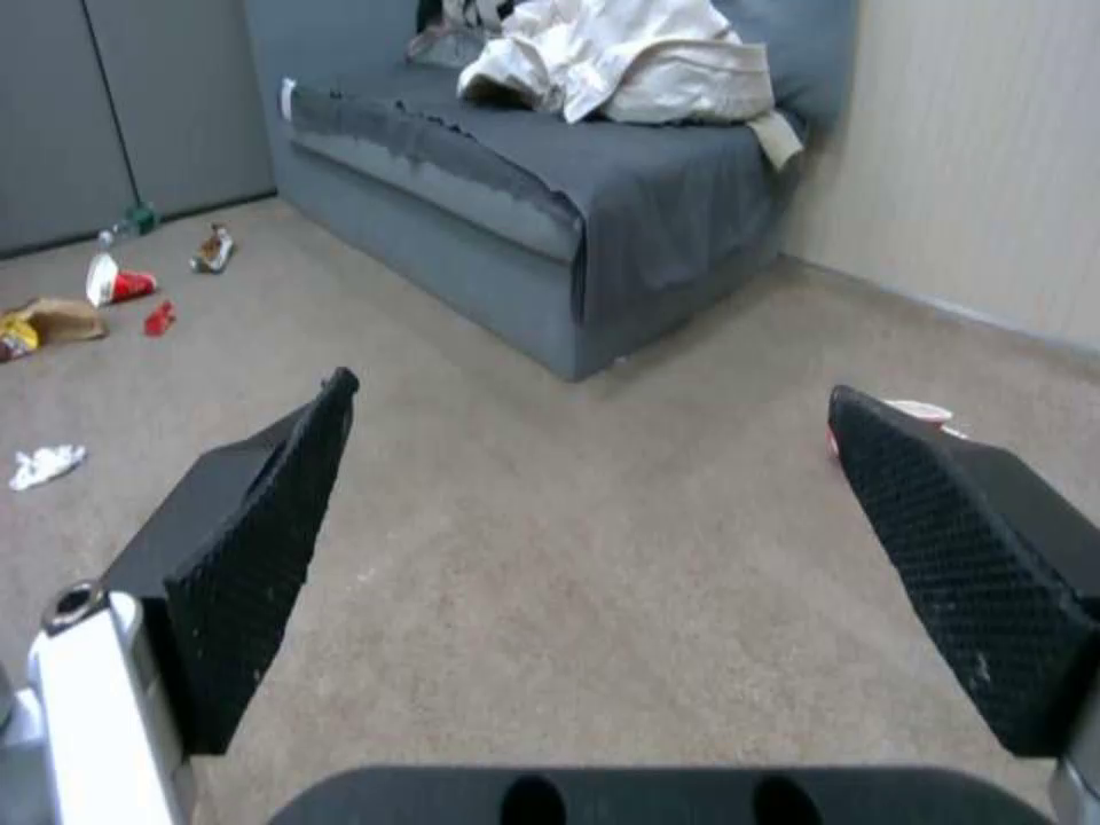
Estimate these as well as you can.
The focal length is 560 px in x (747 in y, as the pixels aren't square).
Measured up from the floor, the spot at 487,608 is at 0.0 inches.
